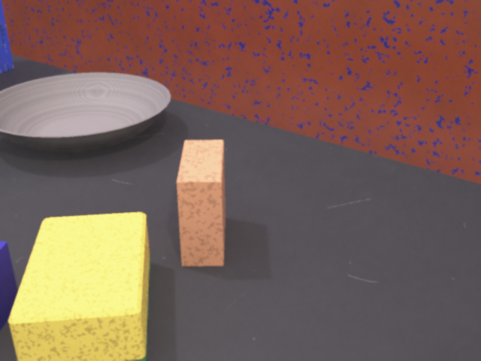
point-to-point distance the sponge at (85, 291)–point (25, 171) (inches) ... 10
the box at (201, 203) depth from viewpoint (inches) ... 15
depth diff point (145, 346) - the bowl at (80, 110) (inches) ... -13
